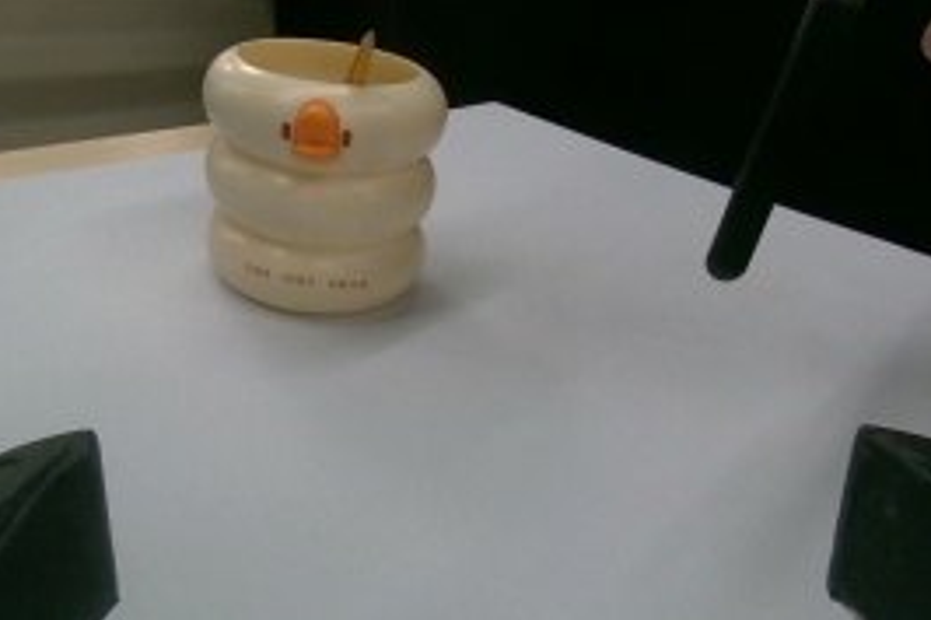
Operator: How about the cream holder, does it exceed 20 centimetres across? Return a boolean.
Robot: False
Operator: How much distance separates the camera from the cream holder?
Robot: About 30.4 centimetres
